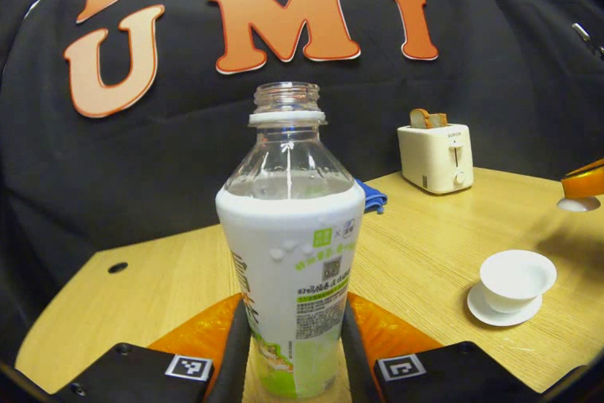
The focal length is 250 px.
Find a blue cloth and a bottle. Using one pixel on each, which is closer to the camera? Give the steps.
Blue cloth: pixel (375, 199), depth ≈ 54.6 cm
Bottle: pixel (290, 194), depth ≈ 8.1 cm
Comparison: 8.1 < 54.6
Answer: bottle
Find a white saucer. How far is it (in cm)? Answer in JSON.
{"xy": [484, 313], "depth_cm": 17.2}
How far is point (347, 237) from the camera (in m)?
0.089
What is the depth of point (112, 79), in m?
0.429
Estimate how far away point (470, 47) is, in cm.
59.9
